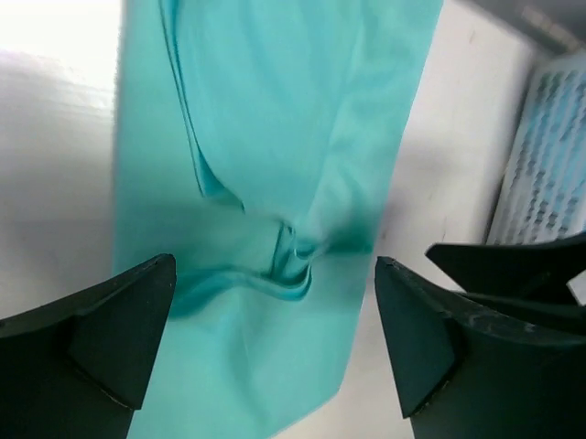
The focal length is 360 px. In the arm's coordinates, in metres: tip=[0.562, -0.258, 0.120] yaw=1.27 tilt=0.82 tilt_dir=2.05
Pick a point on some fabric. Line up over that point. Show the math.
Fabric: pixel (263, 112)
Spot straight below the gripper: (184, 208)
Error right in the picture ≈ 0.057 m
Error up in the picture ≈ 0.054 m
Picture right, in the arm's axes = (cos(yaw), sin(yaw)) = (cos(1.27), sin(1.27)) = (0.296, 0.955)
Picture up, in the arm's axes = (-sin(yaw), cos(yaw)) = (-0.955, 0.296)
Move = error right * picture right + error up * picture up = 0.057 * (0.296, 0.955) + 0.054 * (-0.955, 0.296) = (-0.035, 0.070) m
Target = tip + move = (0.562, -0.258) + (-0.035, 0.070) = (0.527, -0.188) m
Length of the move = sqrt((-0.035)^2 + 0.070^2) = 0.078 m
Lined up to begin with (within 0.02 m)? 0.078 >= 0.02, so no
